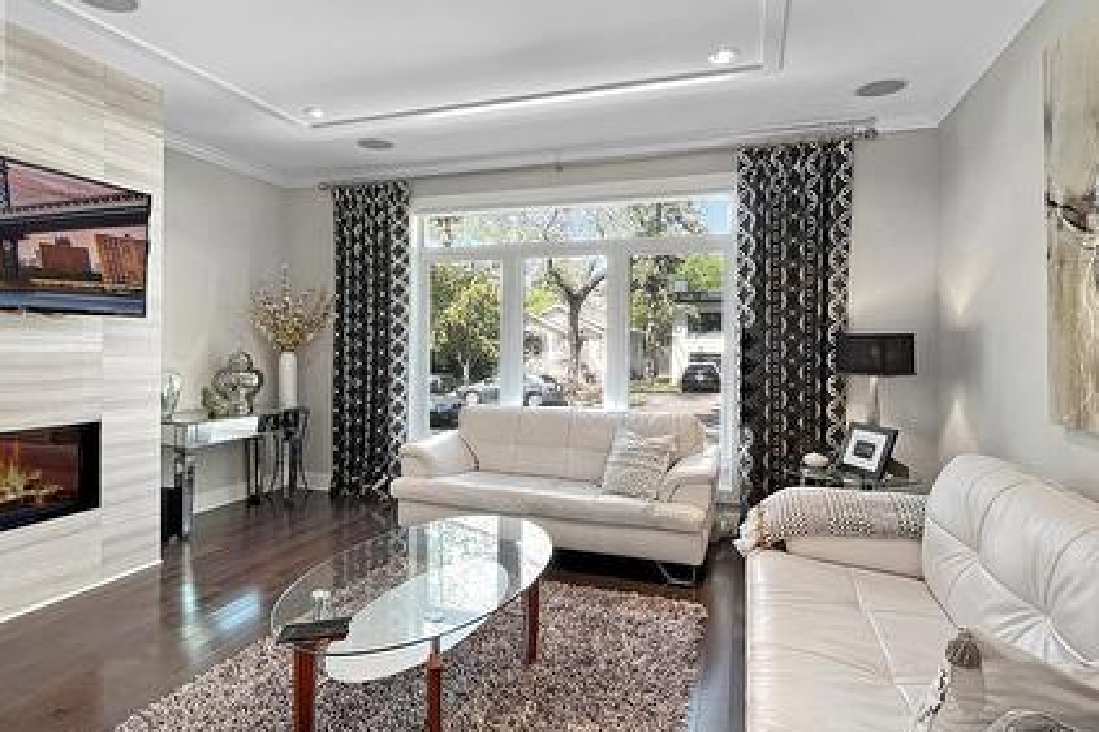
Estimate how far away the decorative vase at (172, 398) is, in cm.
443.8
